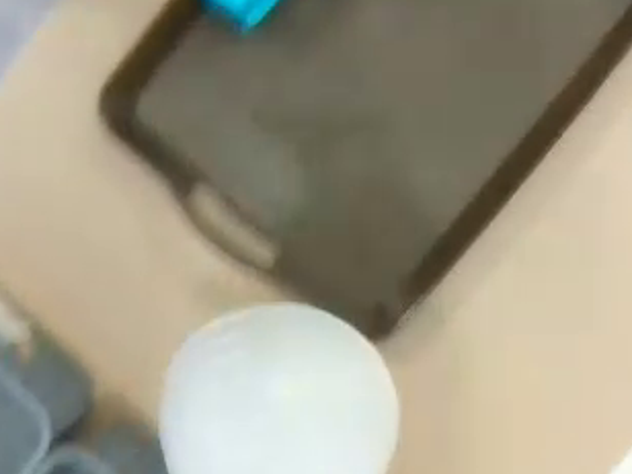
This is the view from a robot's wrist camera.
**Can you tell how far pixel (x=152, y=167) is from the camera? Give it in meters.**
0.549 meters.

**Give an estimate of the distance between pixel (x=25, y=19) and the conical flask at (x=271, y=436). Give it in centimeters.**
153.5 centimeters.

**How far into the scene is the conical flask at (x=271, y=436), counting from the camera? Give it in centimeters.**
18.3 centimeters.

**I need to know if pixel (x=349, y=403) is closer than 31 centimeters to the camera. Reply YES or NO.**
YES.

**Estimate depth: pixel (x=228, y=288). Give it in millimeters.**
574 millimeters.

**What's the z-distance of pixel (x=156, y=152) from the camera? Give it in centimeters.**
56.3 centimeters.

